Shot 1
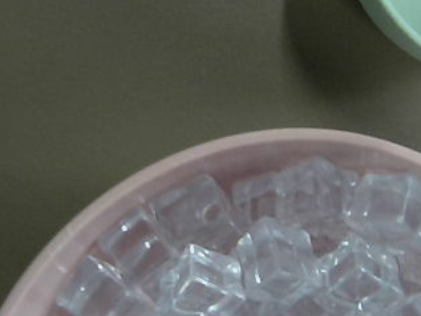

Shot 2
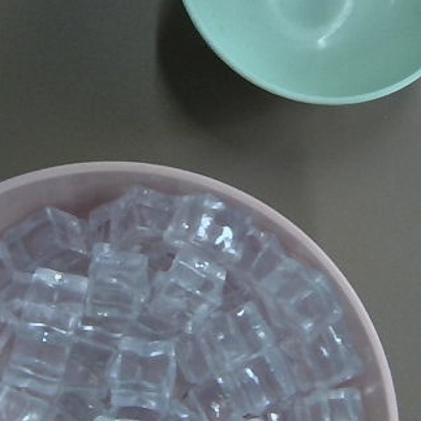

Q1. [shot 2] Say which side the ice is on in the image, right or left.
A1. Left.

